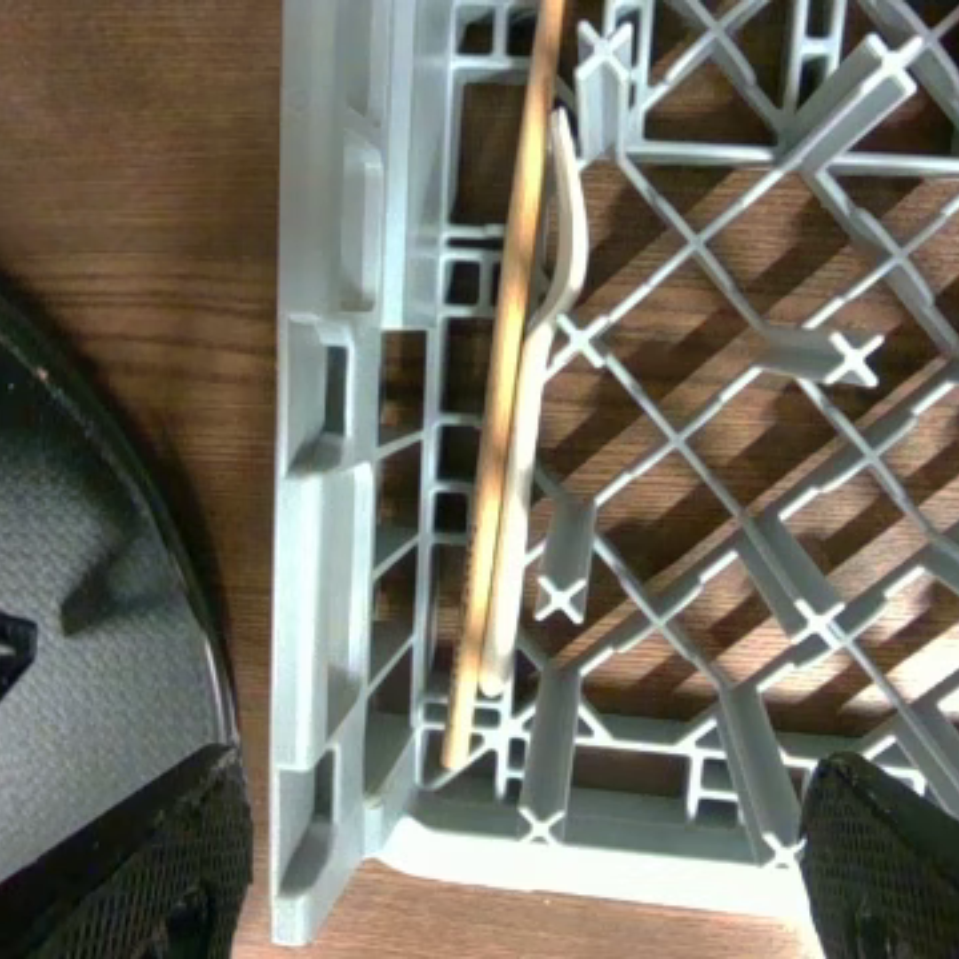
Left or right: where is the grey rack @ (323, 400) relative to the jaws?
left

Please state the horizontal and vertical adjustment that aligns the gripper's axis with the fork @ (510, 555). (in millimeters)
6 left, then 48 down

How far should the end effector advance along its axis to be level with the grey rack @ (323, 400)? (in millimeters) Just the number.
108

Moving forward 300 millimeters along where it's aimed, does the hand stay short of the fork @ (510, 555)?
nope

